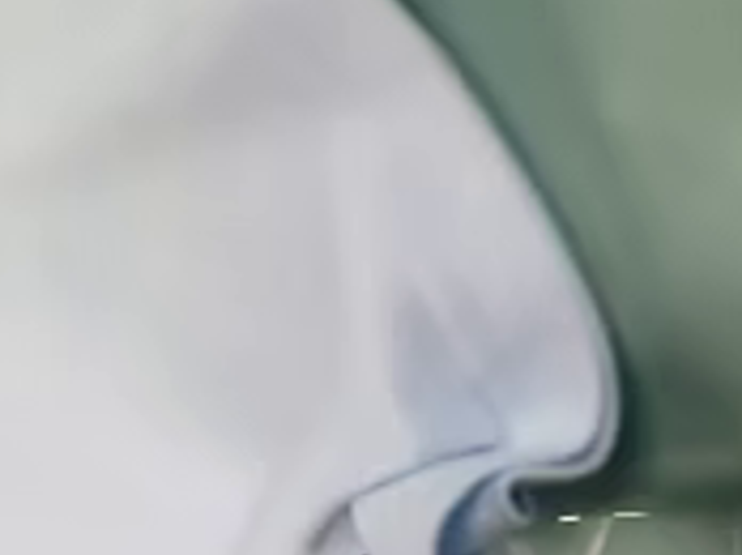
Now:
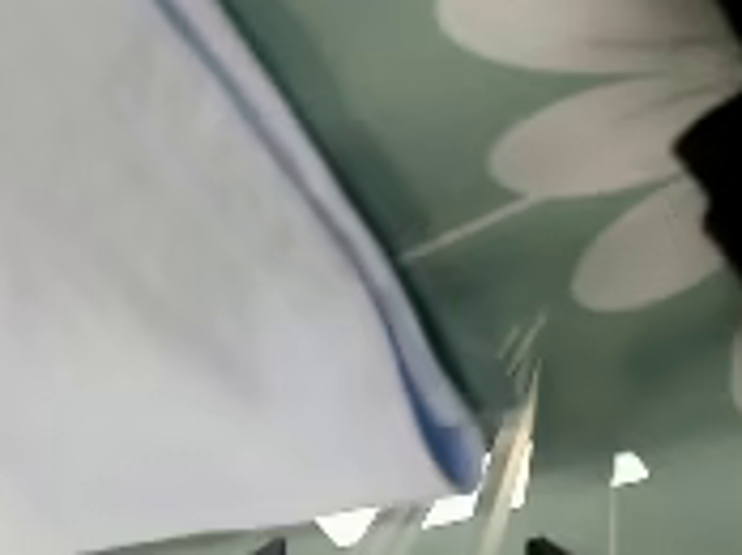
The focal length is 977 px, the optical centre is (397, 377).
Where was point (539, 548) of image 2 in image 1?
on the gripper
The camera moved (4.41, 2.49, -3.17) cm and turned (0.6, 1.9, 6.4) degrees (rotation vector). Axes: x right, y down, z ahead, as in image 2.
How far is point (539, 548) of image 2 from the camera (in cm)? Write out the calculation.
Match in image 1: it moves with the camera, so can't triangulate
Depth by eye ≈ 18.9 cm
